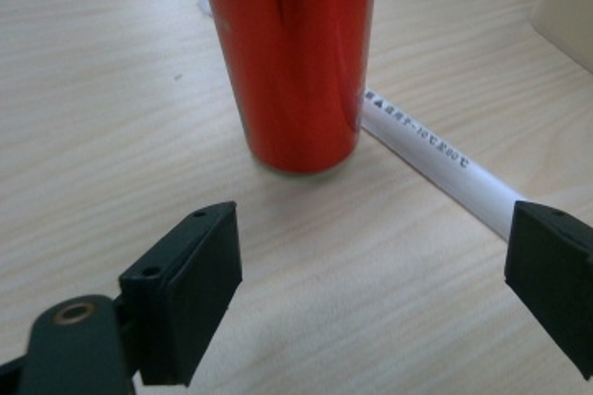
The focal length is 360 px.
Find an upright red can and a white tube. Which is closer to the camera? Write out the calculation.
Upright red can: at (292, 78), depth ≈ 12.6 cm
White tube: at (440, 168), depth ≈ 16.8 cm
Comparison: 12.6 < 16.8
Answer: upright red can
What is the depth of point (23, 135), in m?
0.177
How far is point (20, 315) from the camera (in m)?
0.129
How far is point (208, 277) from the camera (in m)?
0.078
